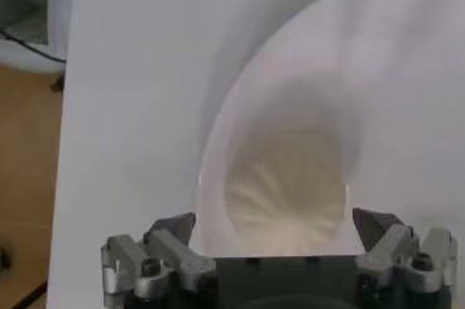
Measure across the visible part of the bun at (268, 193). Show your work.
Real size ≈ 7.5 cm
Edges: (225, 193), (344, 193)
Size in the image = 344 - 225 = 119 px
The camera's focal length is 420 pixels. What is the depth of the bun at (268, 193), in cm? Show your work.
Distance from the camera = focal length × real size / size in the image = 420 × 7.5 / 119 = 26.5 cm
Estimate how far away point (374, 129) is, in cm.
28.7
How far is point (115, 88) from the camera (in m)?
0.301
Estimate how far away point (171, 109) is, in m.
0.299
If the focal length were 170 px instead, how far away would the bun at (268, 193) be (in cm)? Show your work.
Distance from the camera = focal length × real size / size in the image = 170 × 7.5 / 119 = 10.7 cm
